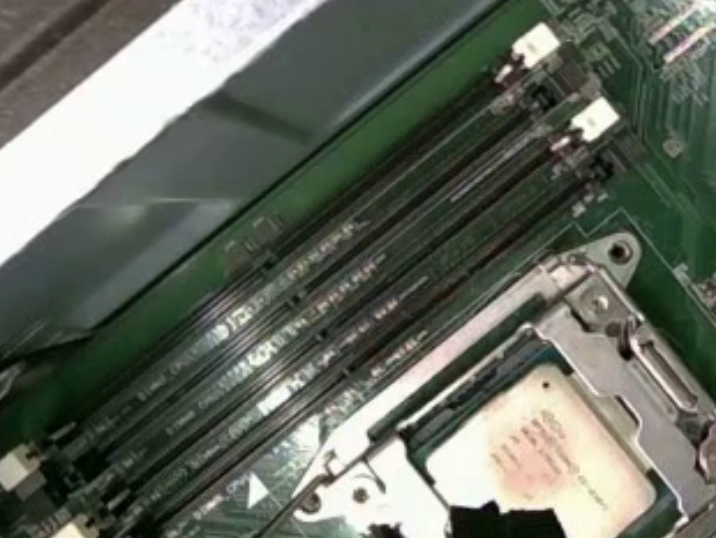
The spot at (137,495) is how far from the spot at (95,502)? Use cm. No need to be exact. Digits only.

1

The spot at (654,61) and the spot at (428,289): distance? Use cm. No need to be exact. Digits only.

8

I wonder if the spot at (123,130) is further away from the camera than the spot at (428,289). (yes/no)

no

Tell me how far into the scene the spot at (426,98) sits, measured from the camera. Use cm. No need to be exact. Digits only.

21

Where along the depth axis is the spot at (654,61), counting from the camera? Use cm. No need to be exact. Digits only.

21

